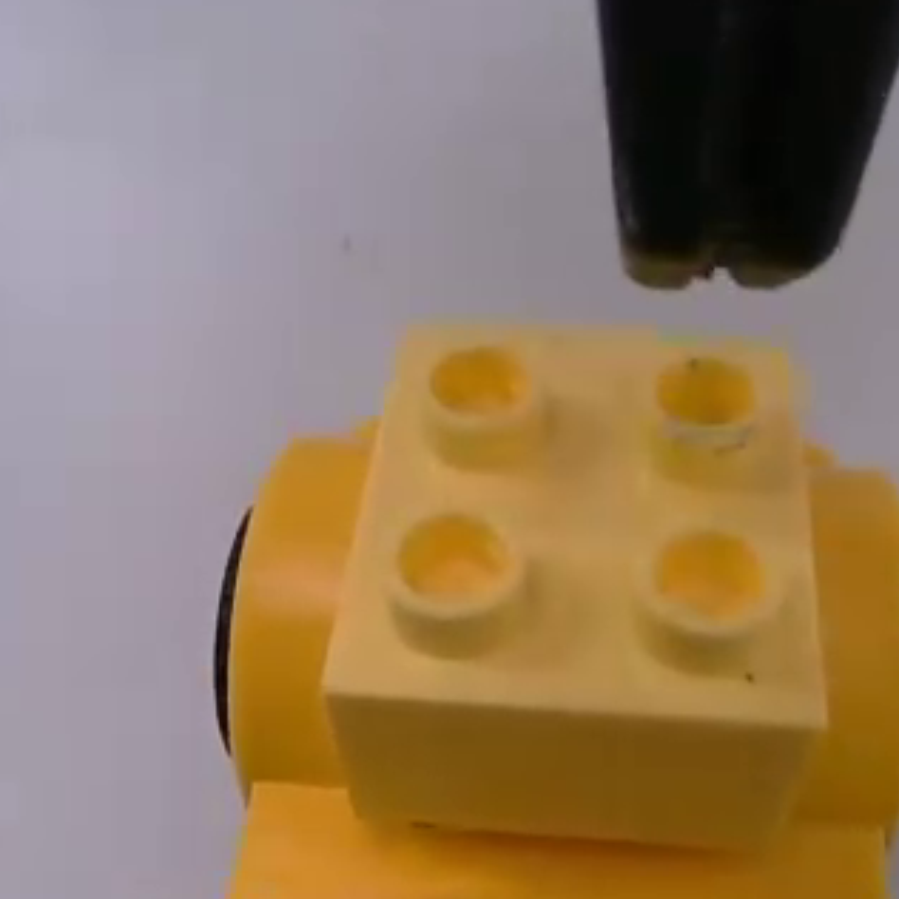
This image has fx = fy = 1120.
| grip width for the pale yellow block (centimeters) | 3 |
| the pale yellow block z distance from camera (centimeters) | 8 |
